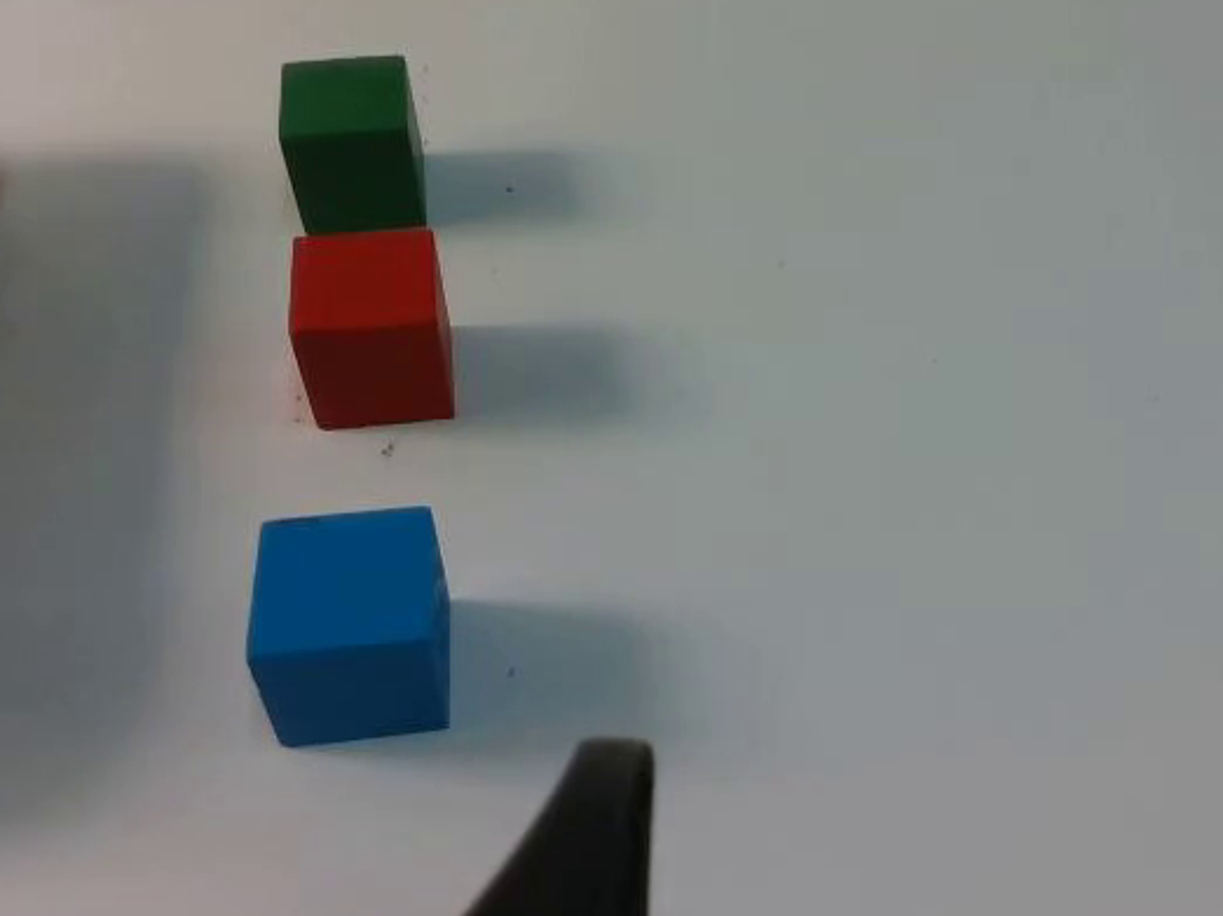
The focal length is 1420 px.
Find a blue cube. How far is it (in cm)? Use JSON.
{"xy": [350, 652], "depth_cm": 39.8}
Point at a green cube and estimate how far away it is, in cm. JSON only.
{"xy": [350, 139], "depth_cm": 55.1}
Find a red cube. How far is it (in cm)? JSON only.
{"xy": [371, 331], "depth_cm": 48.4}
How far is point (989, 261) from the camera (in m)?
0.584
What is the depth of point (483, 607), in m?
0.467
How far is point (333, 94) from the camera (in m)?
0.563
